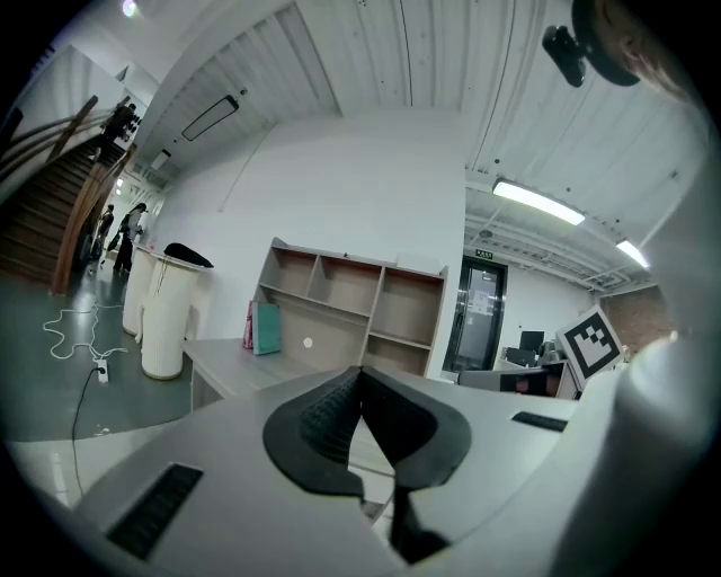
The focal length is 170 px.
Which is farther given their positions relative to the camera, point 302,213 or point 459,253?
point 302,213

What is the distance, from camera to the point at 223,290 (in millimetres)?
1056

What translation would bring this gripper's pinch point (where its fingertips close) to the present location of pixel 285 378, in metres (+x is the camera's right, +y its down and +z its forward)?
(-0.304, 0.319, 0.496)

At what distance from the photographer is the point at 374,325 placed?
772 millimetres

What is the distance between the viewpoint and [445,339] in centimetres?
69.4

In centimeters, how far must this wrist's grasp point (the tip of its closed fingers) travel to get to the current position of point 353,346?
71.0

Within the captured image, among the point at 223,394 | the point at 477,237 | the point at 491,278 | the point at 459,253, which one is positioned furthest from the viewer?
the point at 491,278

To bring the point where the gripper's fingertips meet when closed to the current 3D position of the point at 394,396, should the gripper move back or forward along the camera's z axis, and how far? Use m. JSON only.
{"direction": "back", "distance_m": 0.035}

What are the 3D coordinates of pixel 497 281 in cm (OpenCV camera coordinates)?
(294.4, -10.2, 304.2)

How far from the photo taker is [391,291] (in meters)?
0.792

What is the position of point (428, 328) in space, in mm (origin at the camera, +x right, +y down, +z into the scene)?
(313, 192, 721)

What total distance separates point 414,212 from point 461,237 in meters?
0.279

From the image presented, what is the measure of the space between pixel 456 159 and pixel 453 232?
1.893ft

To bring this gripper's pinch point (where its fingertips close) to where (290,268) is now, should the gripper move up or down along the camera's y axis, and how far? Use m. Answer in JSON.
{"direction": "up", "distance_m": 0.153}

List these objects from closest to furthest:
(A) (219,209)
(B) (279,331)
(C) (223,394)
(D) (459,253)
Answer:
(C) (223,394)
(D) (459,253)
(B) (279,331)
(A) (219,209)

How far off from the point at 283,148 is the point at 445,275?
69.26 inches

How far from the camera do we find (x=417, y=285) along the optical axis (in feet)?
2.527

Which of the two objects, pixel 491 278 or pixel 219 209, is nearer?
pixel 219 209

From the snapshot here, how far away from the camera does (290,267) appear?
3.086 ft

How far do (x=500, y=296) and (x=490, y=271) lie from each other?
59.2 cm

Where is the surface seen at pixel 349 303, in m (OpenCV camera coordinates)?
(-0.046, 0.087, 0.827)

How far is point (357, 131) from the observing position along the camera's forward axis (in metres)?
1.098

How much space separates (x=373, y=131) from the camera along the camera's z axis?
3.485 ft

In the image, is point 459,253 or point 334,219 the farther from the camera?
point 334,219

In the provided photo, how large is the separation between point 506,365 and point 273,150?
15.755ft

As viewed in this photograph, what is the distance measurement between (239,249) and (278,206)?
43.1cm

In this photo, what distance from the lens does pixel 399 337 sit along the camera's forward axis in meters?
0.698
